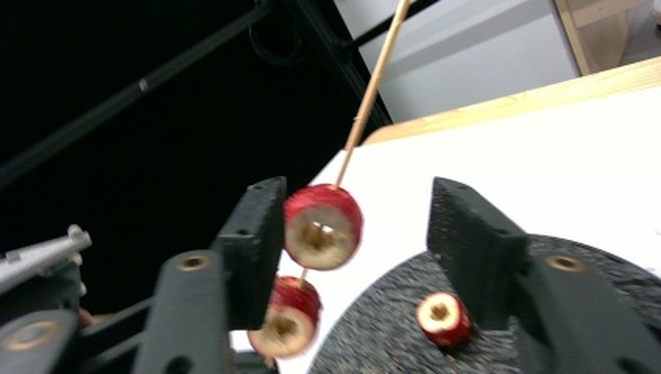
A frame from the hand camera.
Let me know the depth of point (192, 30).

129.3 centimeters.

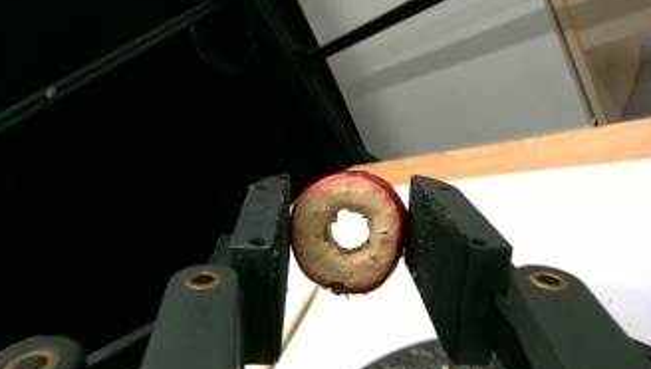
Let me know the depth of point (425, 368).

25.3 centimeters.

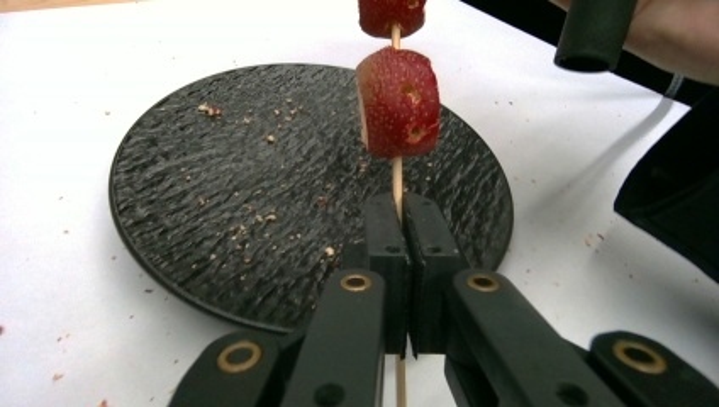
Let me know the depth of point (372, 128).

9.4 centimeters.

